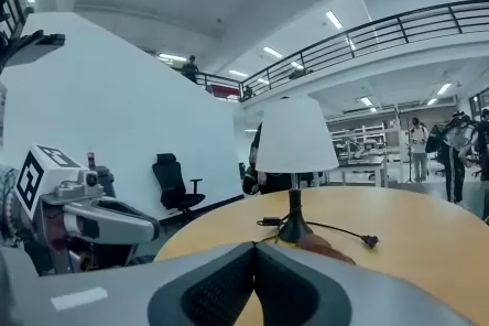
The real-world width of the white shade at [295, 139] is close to 16 centimetres.
